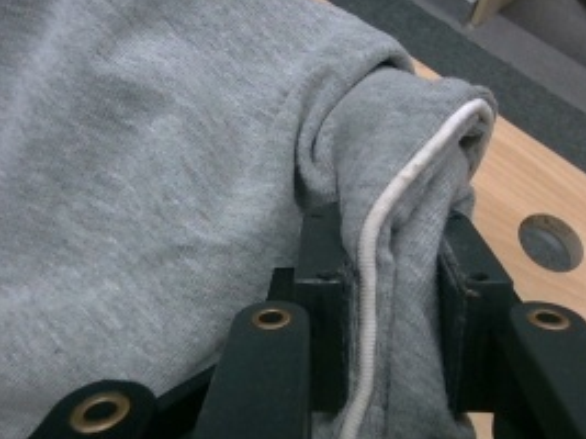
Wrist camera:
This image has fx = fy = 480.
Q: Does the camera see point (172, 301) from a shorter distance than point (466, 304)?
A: no
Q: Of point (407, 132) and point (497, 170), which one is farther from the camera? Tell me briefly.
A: Point (497, 170).
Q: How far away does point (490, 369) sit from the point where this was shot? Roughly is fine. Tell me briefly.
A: About 7 cm from the camera.
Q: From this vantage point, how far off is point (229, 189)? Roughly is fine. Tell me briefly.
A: Somewhere near 13 cm.
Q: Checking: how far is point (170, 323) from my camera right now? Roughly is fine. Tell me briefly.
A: 12 cm or so.
